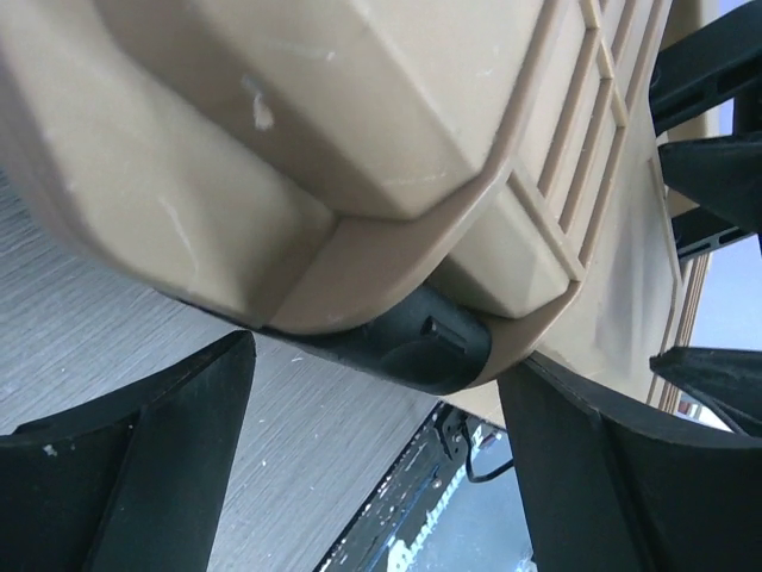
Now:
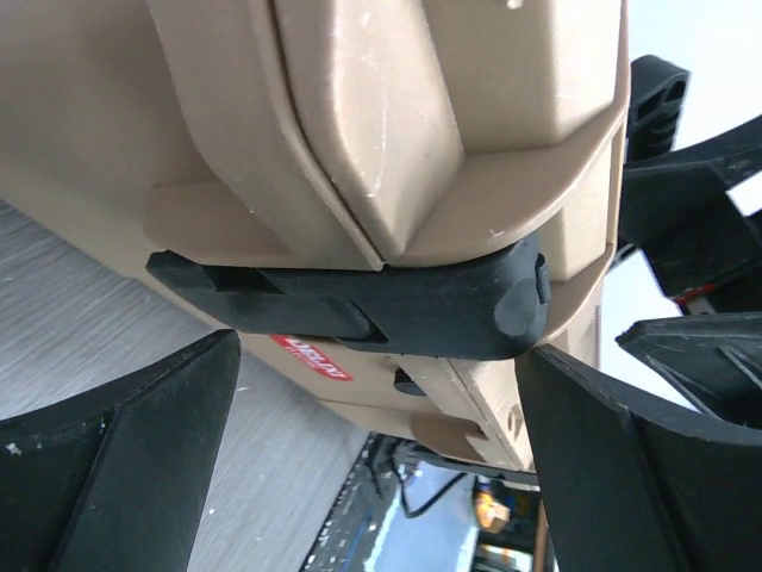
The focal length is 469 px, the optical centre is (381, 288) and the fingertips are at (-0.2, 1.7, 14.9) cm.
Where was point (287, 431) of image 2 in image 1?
[345, 397]
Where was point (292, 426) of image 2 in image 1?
[350, 391]
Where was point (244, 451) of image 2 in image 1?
[298, 413]
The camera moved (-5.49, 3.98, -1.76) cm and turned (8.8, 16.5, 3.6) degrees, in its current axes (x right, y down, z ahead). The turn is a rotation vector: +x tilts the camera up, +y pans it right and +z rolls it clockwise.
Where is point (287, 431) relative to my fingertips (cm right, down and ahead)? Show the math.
Same point in image 1: (345, 397)
Lens distortion: small
With the camera's turn undone = (345, 397) rotated by (-8.8, -16.5, -3.6) degrees = (207, 494)
Parallax in x = 207 - 287 = -80 px
Pixels from centre = 207 - 381 = -174 px
Depth = (focal length · move right - pixels from centre · move ahead) / parallax = (469 · (-5.49) - (-174) · (-1.76)) / (-80) = (-2574.81 - 306.24) / (-80) = -2881.05 / (-80) = 36.0 cm
Right of the camera = (x - centre x) · depth / focal length = (287 - 381) · 36.0 / 469 = -7.2 cm
Down from the camera = (y - centre y) · depth / focal length = (431 - 288) · 36.0 / 469 = 11.0 cm
Offset = (right, down, depth) - fingertips = (-7.2, 11.0, 36.0) - (-0.2, 1.7, 14.9) = (-7.0, 9.3, 21.1) cm
Between the fingers? no
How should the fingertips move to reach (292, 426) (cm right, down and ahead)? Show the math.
Same point in image 1: (350, 391)
Lens distortion: small
With the camera's turn undone = (350, 391) rotated by (-8.8, -16.5, -3.6) degrees = (212, 486)
Parallax in x = 212 - 292 = -80 px
Pixels from centre = 212 - 381 = -169 px
Depth = (focal length · move right - pixels from centre · move ahead) / parallax = (469 · (-5.49) - (-169) · (-1.76)) / (-80) = (-2574.81 - 297.44) / (-80) = -2872.25 / (-80) = 35.9 cm
Right of the camera = (x - centre x) · depth / focal length = (292 - 381) · 35.9 / 469 = -6.8 cm
Down from the camera = (y - centre y) · depth / focal length = (426 - 288) · 35.9 / 469 = 10.6 cm
Offset = (right, down, depth) - fingertips = (-6.8, 10.6, 35.9) - (-0.2, 1.7, 14.9) = (-6.6, 8.9, 21.0) cm
Between the fingers? no
